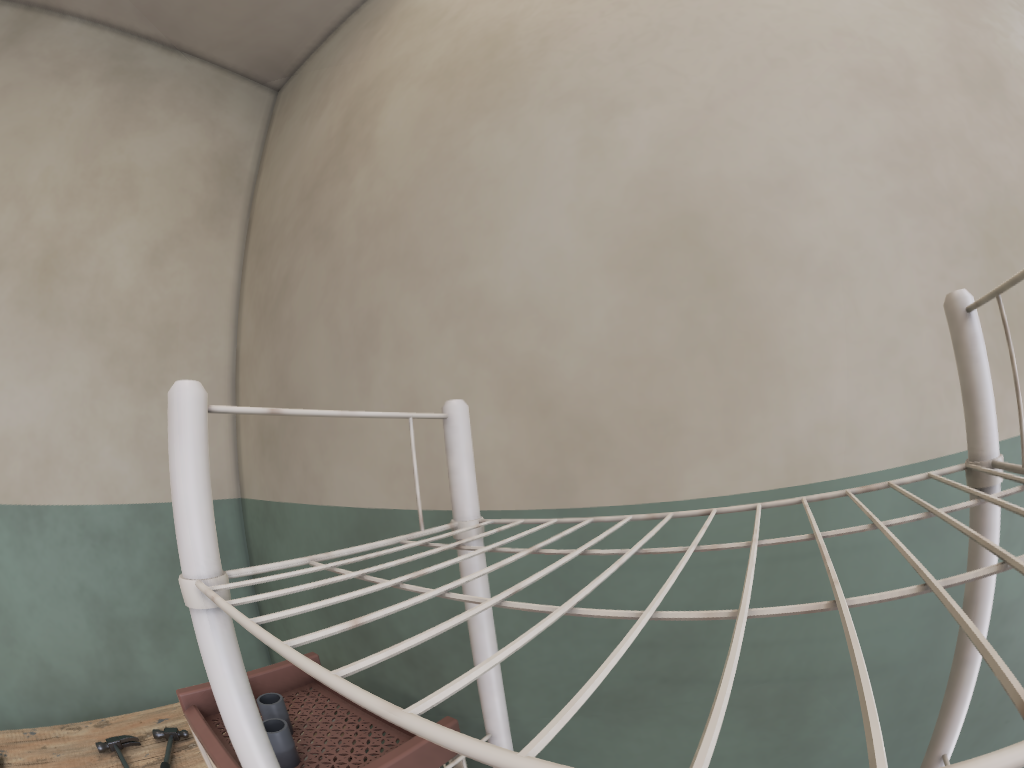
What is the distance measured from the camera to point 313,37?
1.097 meters

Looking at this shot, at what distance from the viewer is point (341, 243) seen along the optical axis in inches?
31.89

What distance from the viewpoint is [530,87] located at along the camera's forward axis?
22.24 inches

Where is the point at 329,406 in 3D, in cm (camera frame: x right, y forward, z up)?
(-35.7, 78.3, -4.4)

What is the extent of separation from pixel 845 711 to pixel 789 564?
8.45 inches

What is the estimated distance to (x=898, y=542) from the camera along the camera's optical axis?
10.1 cm

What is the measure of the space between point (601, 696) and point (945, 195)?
2.354 ft

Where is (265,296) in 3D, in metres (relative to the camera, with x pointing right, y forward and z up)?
(-0.679, 1.023, 0.241)

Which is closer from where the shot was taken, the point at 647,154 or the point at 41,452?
the point at 647,154

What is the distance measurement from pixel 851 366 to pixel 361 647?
0.918 meters

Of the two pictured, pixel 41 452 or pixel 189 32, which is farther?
pixel 189 32

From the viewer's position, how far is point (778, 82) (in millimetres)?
356

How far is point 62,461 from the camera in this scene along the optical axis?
0.625 metres

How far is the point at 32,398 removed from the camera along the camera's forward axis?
0.571 metres

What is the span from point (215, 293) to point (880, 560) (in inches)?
62.47

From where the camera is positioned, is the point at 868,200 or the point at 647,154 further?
the point at 647,154

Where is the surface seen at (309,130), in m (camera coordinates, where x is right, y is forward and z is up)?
(-0.603, 1.015, 0.755)

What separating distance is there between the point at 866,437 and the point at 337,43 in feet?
5.589

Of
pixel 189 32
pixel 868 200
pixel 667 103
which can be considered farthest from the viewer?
pixel 189 32

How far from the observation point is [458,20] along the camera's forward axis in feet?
2.266

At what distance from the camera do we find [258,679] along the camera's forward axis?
0.489 metres

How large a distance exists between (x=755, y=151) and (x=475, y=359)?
0.449 meters

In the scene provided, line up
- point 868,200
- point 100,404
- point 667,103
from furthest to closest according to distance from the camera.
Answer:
point 100,404
point 667,103
point 868,200
